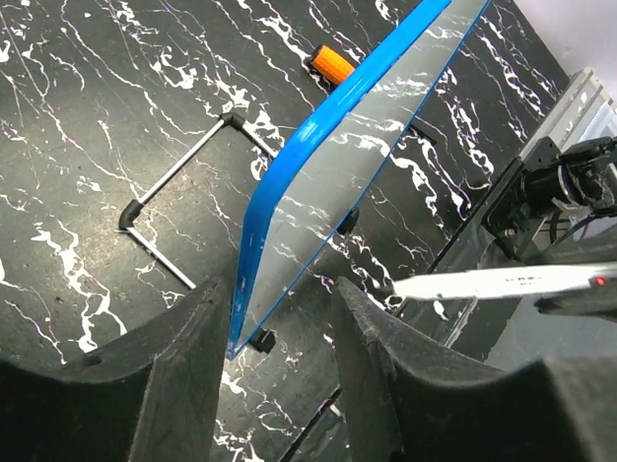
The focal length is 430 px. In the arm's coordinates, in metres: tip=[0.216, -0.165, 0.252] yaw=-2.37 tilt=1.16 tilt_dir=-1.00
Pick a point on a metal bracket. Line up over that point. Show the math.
Metal bracket: pixel (230, 119)
Where the gripper would land: (164, 311)
Error right in the picture ≈ 0.048 m
Error up in the picture ≈ 0.183 m
Picture right, in the arm's axes = (cos(yaw), sin(yaw)) = (cos(-2.37), sin(-2.37)) = (-0.717, -0.697)
Picture up, in the arm's axes = (-sin(yaw), cos(yaw)) = (0.697, -0.717)
Move = error right · picture right + error up · picture up = 0.048 · (-0.717, -0.697) + 0.183 · (0.697, -0.717) = (0.093, -0.165) m
Target = tip + move = (0.216, -0.165) + (0.093, -0.165) = (0.309, -0.330) m
Distance to move = √(0.093² + (-0.165)²) = 0.189 m
Lined up before the move (within 0.02 m)? 0.189 ≥ 0.02, so no
